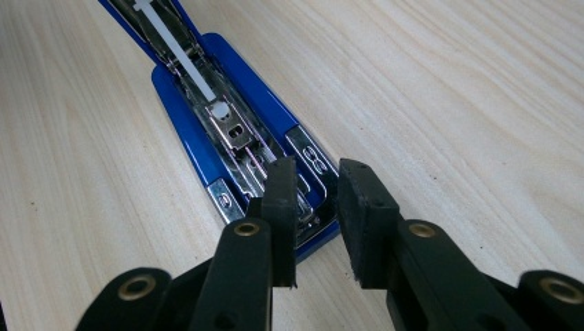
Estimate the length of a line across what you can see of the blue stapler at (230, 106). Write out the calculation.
True size ≈ 5.1 cm
Opposite edges: (184, 143), (262, 82)
Size in pixels = √((262 − 184)² + (143 − 82)²) = 99 px
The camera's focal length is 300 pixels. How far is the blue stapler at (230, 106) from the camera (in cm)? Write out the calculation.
Depth = focal length × true size / size in pixels = 300 × 5.1 / 99 = 15.5 cm
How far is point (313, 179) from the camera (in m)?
0.12
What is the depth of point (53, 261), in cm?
15.3
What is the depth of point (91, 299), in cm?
14.5
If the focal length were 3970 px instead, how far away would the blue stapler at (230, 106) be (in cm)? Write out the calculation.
Depth = focal length × true size / size in pixels = 3970 × 5.1 / 99 = 204.5 cm
